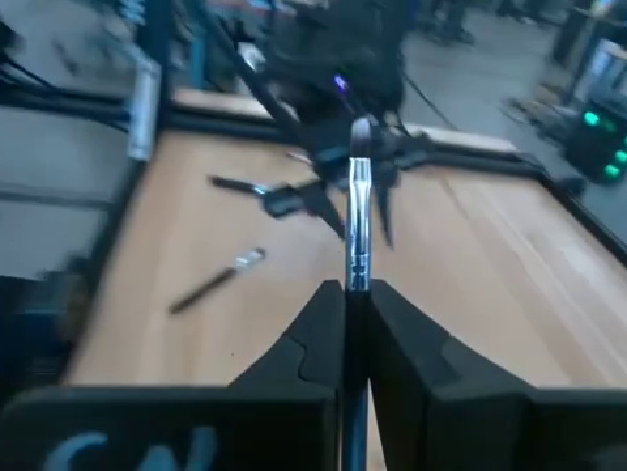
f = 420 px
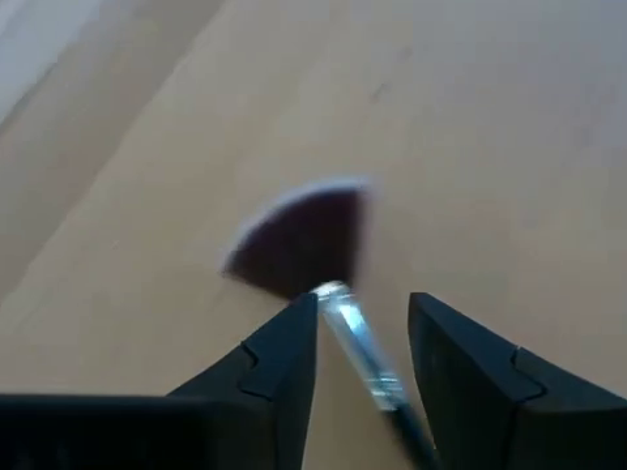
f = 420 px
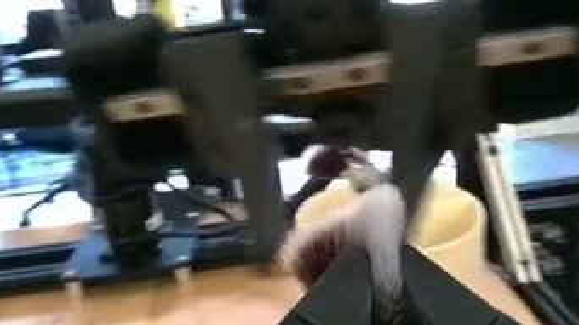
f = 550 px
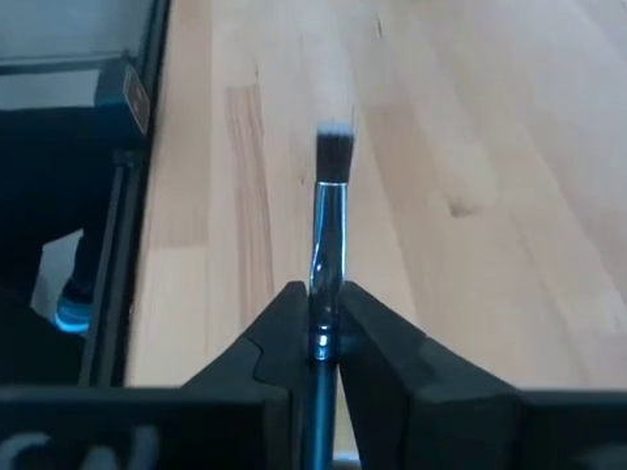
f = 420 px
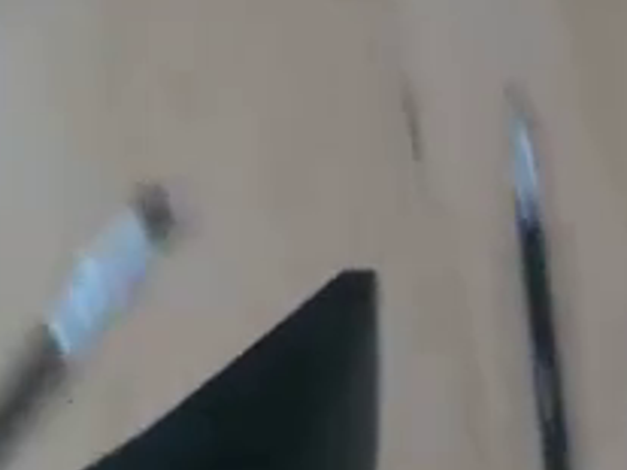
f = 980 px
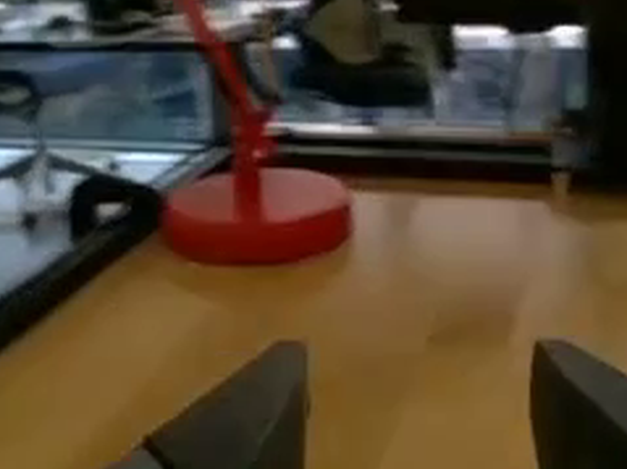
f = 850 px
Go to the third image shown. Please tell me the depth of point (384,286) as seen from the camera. 3.6 inches
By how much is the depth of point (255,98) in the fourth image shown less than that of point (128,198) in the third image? 6.3 inches
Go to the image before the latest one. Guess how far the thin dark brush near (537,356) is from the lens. 9.7 inches
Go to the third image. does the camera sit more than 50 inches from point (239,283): no
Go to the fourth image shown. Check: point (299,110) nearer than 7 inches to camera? no
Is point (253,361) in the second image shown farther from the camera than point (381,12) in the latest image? no
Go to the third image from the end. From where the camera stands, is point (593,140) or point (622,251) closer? point (622,251)
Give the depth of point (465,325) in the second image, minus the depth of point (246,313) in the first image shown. -13.4 inches
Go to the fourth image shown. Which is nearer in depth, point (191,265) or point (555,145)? point (191,265)
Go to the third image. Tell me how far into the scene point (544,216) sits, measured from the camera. 23.7 inches
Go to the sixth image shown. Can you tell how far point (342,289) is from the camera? 22.5 inches
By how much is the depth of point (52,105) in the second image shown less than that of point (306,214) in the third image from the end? 6.4 inches
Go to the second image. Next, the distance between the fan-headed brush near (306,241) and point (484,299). 2.4 inches
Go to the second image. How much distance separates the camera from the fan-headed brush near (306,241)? 5.7 inches
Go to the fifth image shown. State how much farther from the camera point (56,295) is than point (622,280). 2.1 inches
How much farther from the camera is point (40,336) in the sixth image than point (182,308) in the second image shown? 15.2 inches
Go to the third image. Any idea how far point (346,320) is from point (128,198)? 20.4 inches
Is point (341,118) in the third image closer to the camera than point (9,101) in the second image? no
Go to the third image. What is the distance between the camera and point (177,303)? 20.8 inches
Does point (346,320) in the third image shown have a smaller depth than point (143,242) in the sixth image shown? yes
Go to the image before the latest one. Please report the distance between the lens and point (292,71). 12.5 inches
